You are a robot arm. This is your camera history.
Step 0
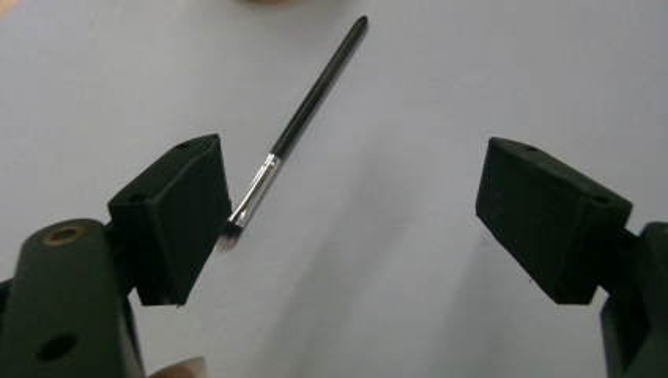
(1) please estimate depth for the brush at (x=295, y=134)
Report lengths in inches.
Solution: I'd estimate 7.3 inches.
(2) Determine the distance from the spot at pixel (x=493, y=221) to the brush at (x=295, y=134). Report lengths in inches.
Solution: Approximately 4.6 inches.
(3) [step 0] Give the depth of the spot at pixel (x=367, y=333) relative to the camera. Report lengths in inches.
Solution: It's about 6.0 inches away.
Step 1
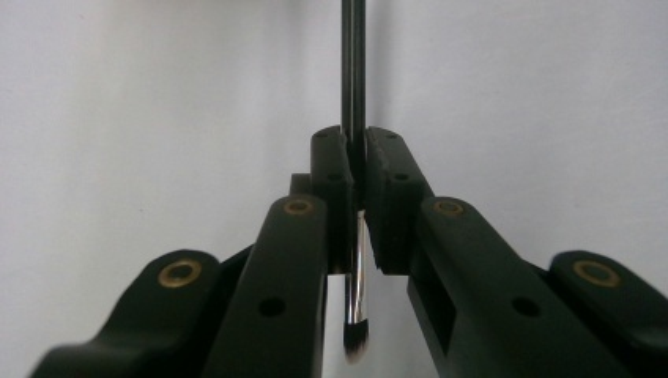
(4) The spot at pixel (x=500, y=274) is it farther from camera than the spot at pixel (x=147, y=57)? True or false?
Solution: false
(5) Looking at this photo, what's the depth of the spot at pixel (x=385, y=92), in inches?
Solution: Depth: 5.9 inches.
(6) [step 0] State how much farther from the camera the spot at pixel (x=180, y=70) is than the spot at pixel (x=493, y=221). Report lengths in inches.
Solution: 4.4 inches behind.
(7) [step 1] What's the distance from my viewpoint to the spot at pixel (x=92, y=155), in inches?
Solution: About 6.3 inches.
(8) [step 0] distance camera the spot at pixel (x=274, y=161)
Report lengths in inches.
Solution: About 7.3 inches.
